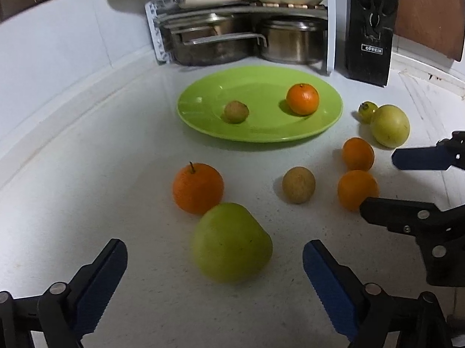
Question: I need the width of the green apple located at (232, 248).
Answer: Approx. 4.2 cm

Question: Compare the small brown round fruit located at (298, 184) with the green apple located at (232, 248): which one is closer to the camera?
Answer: The green apple

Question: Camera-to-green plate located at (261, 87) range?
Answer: Approx. 33.2 cm

